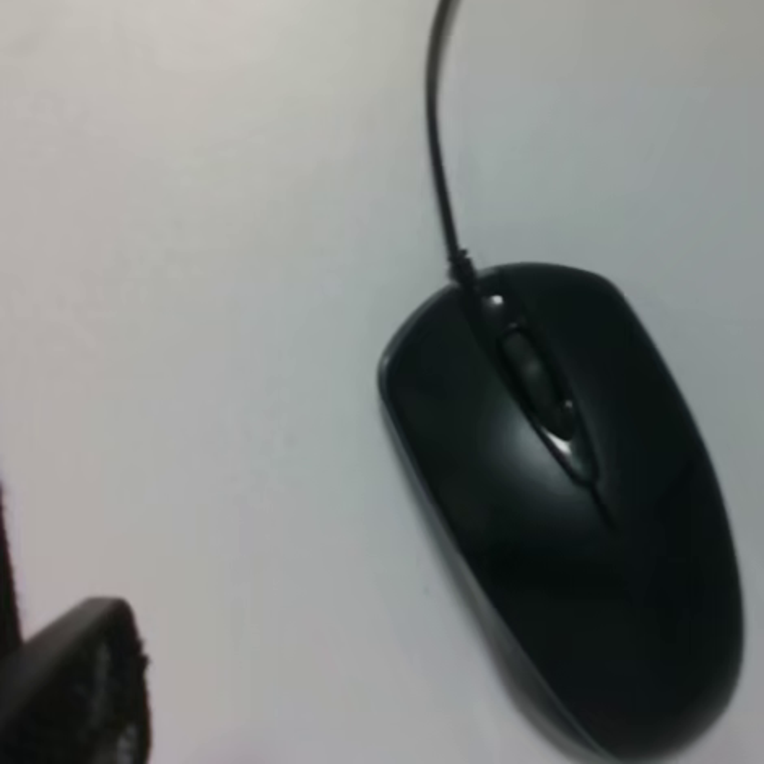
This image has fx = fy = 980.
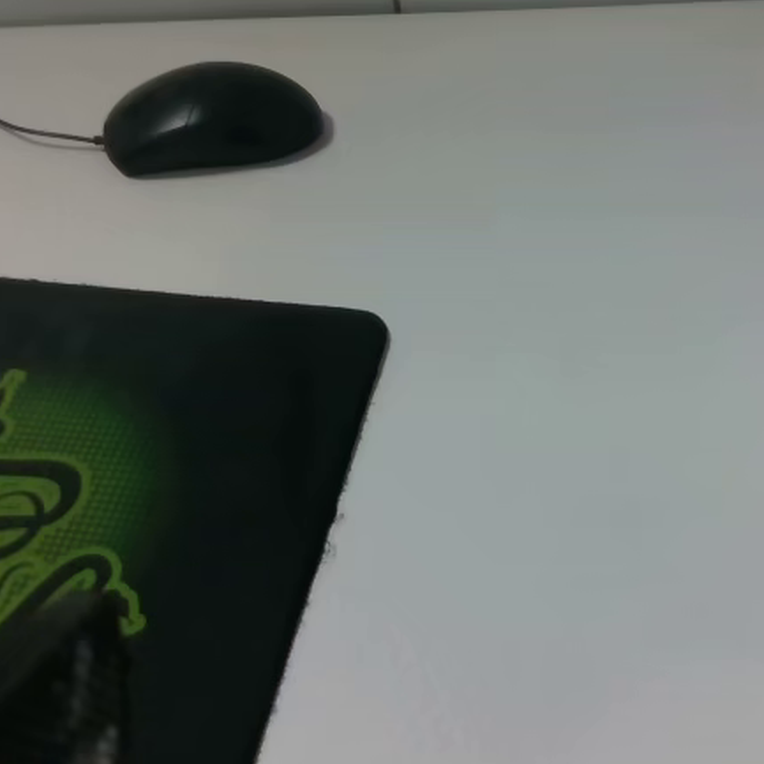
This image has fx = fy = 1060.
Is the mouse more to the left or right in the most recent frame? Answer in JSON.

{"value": "left"}

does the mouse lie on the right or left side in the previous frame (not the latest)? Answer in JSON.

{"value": "right"}

